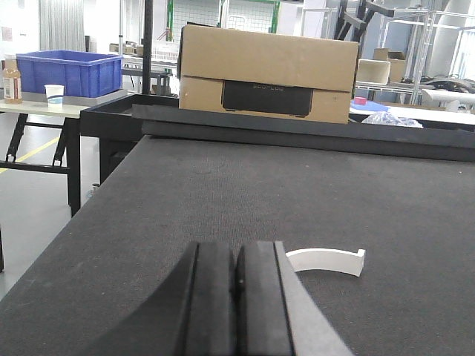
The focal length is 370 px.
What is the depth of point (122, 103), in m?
1.61
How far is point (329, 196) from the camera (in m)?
0.66
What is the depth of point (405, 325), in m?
0.35
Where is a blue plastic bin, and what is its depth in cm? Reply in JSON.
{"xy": [87, 74], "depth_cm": 144.2}
